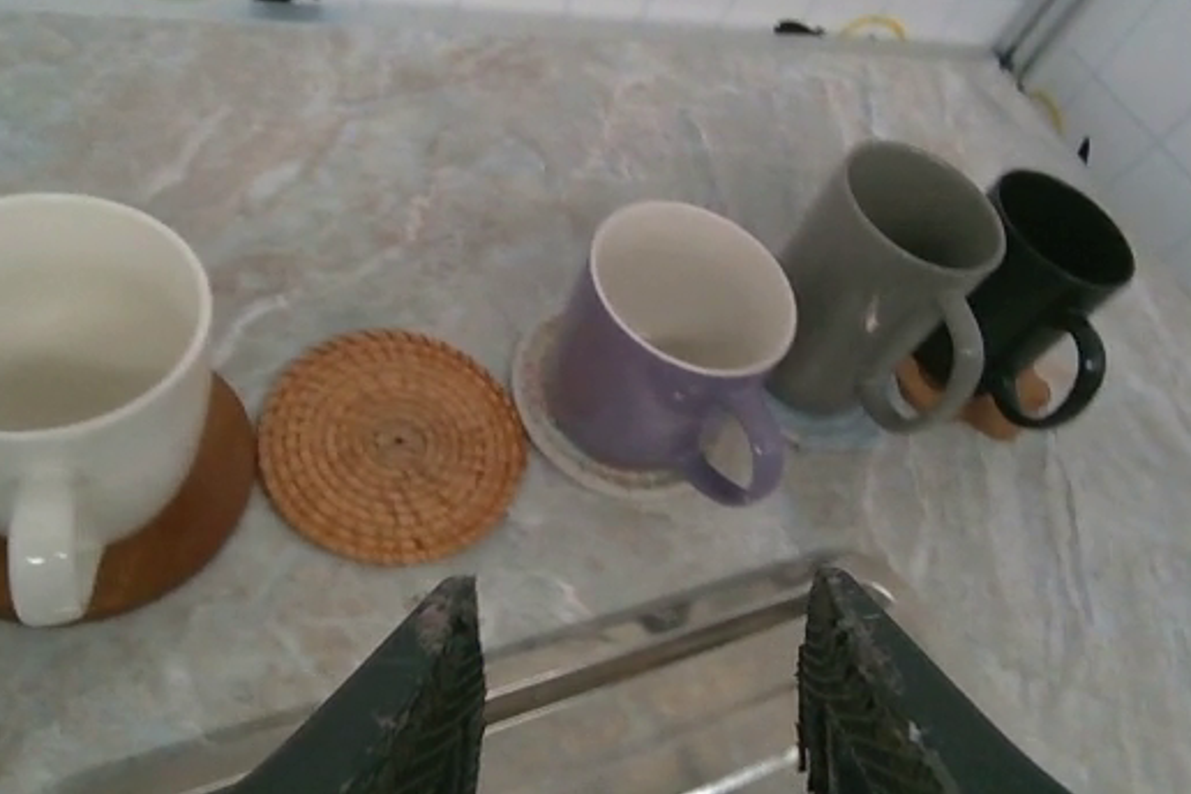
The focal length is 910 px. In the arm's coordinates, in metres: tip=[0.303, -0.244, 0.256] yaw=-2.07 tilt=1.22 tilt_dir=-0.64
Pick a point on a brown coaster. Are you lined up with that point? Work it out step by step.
Brown coaster: at (153, 550)
Spot straight below the gripper: below the image
Gap right in the image ≈ -0.090 m
Gap up in the image ≈ 0.101 m
Image right, in the arm's axes = (cos(yaw), sin(yaw)) = (cos(-2.07), sin(-2.07)) = (-0.479, -0.878)
Image up, in the arm's axes = (-sin(yaw), cos(yaw)) = (0.878, -0.479)
Move = gap right · image right + gap up · image up = -0.090 · (-0.479, -0.878) + 0.101 · (0.878, -0.479) = (0.132, 0.031) m
Goal = tip + move = (0.303, -0.244) + (0.132, 0.031) = (0.435, -0.213) m
Length of the move = √(0.132² + 0.031²) = 0.136 m
Lined up (within 0.02 m)? 0.136 ≥ 0.02, so no
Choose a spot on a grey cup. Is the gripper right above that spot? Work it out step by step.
Grey cup: at (887, 271)
Spot straight below the gripper: below the image
Gap right in the image ≈ 0.159 m
Gap up in the image ≈ 0.216 m
Image right, in the arm's axes = (cos(yaw), sin(yaw)) = (cos(-2.07), sin(-2.07)) = (-0.479, -0.878)
Image up, in the arm's axes = (-sin(yaw), cos(yaw)) = (0.878, -0.479)
Move = gap right · image right + gap up · image up = 0.159 · (-0.479, -0.878) + 0.216 · (0.878, -0.479) = (0.113, -0.243) m
Goal = tip + move = (0.303, -0.244) + (0.113, -0.243) = (0.416, -0.487) m
Length of the move = √(0.113² + (-0.243)²) = 0.268 m
Lined up (within 0.02 m)? 0.268 ≥ 0.02, so no
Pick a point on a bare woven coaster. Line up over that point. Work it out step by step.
Bare woven coaster: at (391, 446)
Spot straight below the gripper: below the image
Gap right in the image ≈ -0.018 m
Gap up in the image ≈ 0.160 m
Image right, in the arm's axes = (cos(yaw), sin(yaw)) = (cos(-2.07), sin(-2.07)) = (-0.479, -0.878)
Image up, in the arm's axes = (-sin(yaw), cos(yaw)) = (0.878, -0.479)
Move = gap right · image right + gap up · image up = -0.018 · (-0.479, -0.878) + 0.160 · (0.878, -0.479) = (0.149, -0.061) m
Goal = tip + move = (0.303, -0.244) + (0.149, -0.061) = (0.452, -0.305) m
Length of the move = √(0.149² + (-0.061)²) = 0.161 m
Lined up to begin with (within 0.02 m)? 0.161 ≥ 0.02, so no
